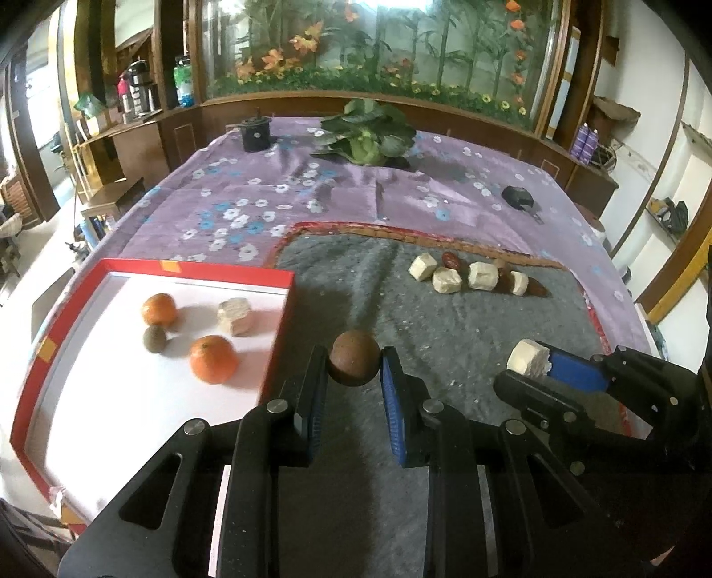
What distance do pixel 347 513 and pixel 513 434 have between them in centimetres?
13.1

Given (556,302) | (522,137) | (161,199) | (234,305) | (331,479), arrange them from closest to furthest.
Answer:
(331,479), (234,305), (556,302), (161,199), (522,137)

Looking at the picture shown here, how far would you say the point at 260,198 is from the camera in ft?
1.156

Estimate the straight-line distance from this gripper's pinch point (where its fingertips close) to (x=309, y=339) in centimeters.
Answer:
8.8

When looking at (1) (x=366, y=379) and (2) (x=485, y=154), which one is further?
(2) (x=485, y=154)

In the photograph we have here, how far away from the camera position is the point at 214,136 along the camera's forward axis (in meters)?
1.183

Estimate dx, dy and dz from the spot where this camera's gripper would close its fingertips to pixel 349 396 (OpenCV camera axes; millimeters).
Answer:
(-2, 40, 53)

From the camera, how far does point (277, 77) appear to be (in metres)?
0.993

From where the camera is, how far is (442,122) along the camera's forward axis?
109.6 cm

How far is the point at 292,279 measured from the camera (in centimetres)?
21.2

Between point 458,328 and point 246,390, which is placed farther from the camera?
point 458,328

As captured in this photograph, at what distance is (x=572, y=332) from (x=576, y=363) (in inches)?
6.79

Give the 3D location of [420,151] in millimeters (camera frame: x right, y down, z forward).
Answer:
(143, -291, 513)

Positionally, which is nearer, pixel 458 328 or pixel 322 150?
pixel 458 328

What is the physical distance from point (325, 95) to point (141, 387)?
1.305 m

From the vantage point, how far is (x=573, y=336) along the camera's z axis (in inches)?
9.09

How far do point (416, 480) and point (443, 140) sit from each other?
0.680 metres

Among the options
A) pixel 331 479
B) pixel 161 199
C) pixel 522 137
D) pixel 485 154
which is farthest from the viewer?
pixel 522 137

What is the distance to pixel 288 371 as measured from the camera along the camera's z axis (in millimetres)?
192

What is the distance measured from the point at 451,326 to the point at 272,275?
161 mm

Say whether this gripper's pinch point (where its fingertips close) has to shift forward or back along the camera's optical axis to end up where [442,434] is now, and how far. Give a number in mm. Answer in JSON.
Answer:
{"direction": "back", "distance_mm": 65}

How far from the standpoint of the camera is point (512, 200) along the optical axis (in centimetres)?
40.0

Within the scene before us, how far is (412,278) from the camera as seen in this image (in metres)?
0.266

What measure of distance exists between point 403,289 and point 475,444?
7.75 inches

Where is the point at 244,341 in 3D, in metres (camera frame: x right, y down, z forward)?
(-0.084, 0.040, 0.200)

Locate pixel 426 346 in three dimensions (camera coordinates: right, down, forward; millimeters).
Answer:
(61, 47, 218)

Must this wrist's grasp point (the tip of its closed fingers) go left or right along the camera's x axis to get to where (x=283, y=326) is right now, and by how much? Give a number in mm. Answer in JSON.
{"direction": "left", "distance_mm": 50}
